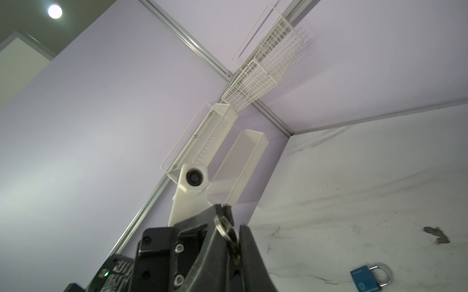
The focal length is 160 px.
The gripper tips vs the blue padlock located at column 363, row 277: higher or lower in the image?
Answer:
In the image, the gripper tips appear higher than the blue padlock located at column 363, row 277.
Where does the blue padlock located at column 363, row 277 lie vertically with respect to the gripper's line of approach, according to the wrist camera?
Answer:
Just 26.7 centimeters down.
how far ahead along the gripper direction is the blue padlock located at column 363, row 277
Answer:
10.4 centimeters.
